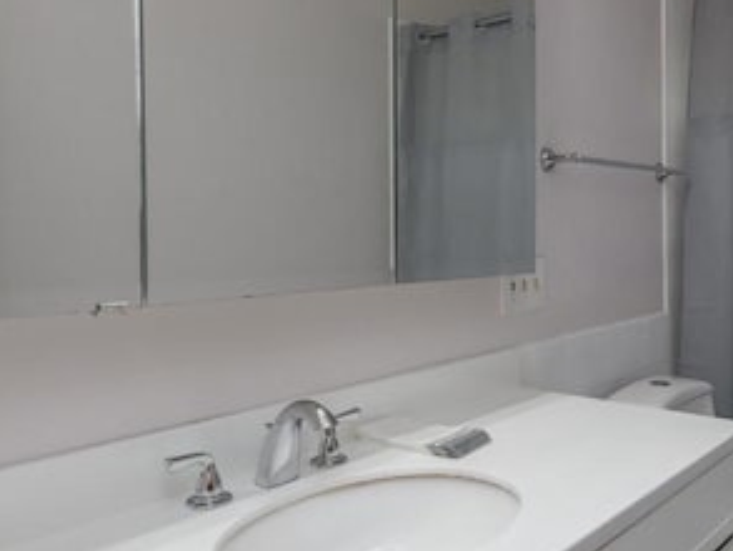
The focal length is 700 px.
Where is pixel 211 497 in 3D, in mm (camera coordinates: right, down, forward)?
(-183, 283, 989)

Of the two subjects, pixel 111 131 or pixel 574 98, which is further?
pixel 574 98

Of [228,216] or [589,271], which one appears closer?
[228,216]

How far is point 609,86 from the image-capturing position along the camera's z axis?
172cm

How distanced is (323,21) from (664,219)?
1268 mm

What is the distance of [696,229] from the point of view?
76.4 inches

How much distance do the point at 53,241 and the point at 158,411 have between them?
0.85ft

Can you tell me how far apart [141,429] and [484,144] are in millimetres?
810

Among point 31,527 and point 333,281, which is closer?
point 31,527

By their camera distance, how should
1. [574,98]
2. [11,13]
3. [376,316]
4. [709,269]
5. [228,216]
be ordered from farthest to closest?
1. [709,269]
2. [574,98]
3. [376,316]
4. [228,216]
5. [11,13]

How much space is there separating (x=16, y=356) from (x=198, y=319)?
0.22 m

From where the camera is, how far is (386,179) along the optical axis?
1.27 m

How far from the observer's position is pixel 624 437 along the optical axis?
1.10 metres

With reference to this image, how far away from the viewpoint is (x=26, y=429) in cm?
94

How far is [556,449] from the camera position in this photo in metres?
1.08

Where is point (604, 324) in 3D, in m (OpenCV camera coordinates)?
(0.63, 0.13, 1.76)

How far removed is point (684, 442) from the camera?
1045mm

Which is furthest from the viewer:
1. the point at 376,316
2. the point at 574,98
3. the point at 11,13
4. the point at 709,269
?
the point at 709,269

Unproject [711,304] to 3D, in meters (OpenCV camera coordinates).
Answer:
(1.03, 0.09, 1.91)

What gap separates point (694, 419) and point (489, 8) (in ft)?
2.98

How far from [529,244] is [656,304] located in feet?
2.29

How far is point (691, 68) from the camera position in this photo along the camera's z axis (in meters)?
1.95

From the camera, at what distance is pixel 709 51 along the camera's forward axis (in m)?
1.89
